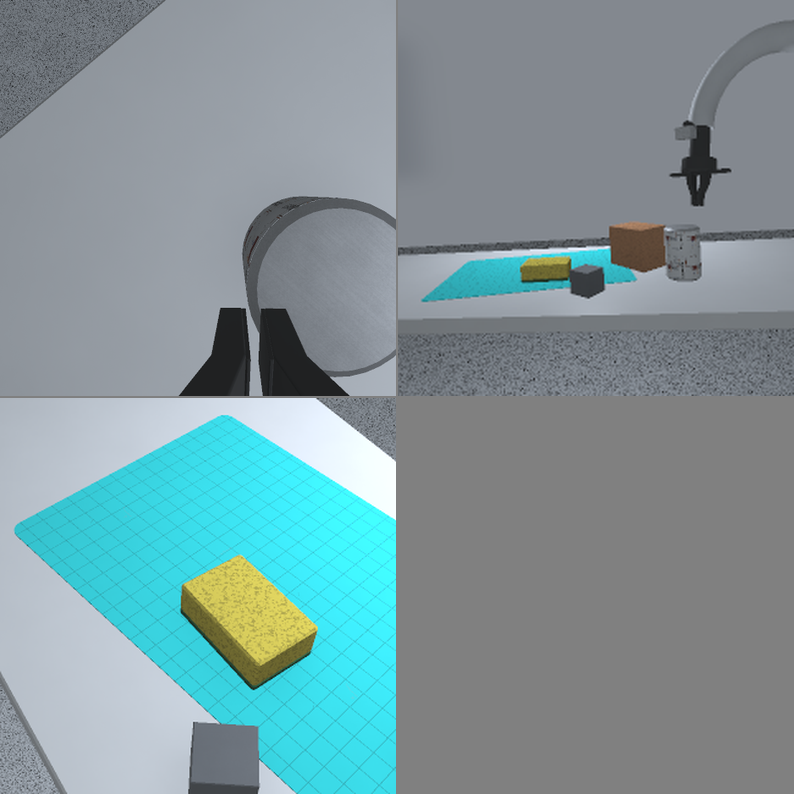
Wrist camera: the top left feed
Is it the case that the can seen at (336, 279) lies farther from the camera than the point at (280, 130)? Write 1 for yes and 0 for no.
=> 0
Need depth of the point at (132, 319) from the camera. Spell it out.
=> twenty-nine centimetres
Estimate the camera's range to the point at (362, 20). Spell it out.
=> twenty-eight centimetres
